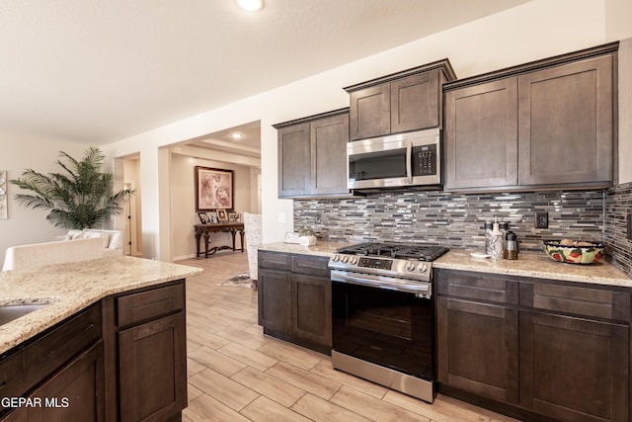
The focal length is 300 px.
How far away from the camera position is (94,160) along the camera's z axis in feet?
21.4

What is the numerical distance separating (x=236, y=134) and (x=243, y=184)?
9.29 feet

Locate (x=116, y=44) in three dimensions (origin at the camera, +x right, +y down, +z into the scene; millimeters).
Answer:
(-1788, -1483, 2641)

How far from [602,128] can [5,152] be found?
839 centimetres

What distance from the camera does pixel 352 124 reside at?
8.36 feet

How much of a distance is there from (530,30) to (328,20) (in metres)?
1.51

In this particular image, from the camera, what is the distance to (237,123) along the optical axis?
4047 mm

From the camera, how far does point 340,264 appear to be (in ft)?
7.45

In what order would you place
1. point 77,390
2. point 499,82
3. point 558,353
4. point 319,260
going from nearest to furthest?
1. point 77,390
2. point 558,353
3. point 499,82
4. point 319,260

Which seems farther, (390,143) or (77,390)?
(390,143)

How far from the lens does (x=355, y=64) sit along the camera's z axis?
9.84 feet

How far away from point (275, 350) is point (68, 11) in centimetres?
314

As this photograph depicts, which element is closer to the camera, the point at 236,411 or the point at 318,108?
the point at 236,411

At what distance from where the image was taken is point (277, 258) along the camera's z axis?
2727 millimetres

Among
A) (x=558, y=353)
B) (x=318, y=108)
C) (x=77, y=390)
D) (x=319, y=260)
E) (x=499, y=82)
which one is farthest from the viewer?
(x=318, y=108)

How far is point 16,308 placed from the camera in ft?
4.16

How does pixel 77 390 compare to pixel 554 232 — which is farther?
pixel 554 232

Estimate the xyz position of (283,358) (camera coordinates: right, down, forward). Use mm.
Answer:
(-275, 1259, 2527)

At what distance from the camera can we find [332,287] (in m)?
2.34

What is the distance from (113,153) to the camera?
6.38 m

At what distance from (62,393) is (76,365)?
0.33 ft

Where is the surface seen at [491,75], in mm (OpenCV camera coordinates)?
(1191, -920, 2008)

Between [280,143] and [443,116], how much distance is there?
161cm
